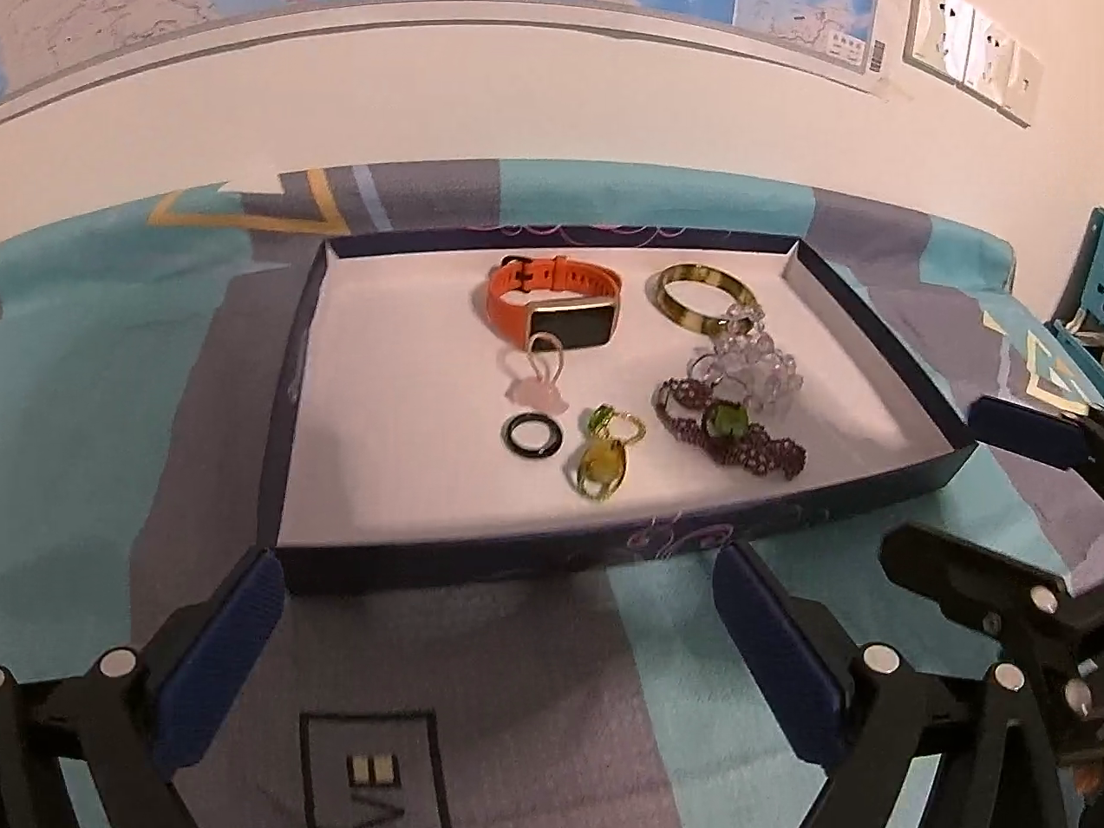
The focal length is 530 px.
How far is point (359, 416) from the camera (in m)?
0.213
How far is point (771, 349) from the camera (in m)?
0.246
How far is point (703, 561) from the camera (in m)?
0.173
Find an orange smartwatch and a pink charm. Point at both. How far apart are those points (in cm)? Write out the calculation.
Orange smartwatch: at (562, 303), depth ≈ 23.2 cm
Pink charm: at (549, 386), depth ≈ 21.8 cm
Difference in the image plane ≈ 3.8 cm
Depth difference = 23.2 - 21.8 = 1.4 cm
Total distance = sqrt(difference in the image plane^2 + depth difference^2) = sqrt(3.8^2 + 1.4^2) = 4.0 cm
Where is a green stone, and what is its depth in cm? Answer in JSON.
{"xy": [731, 438], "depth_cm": 20.7}
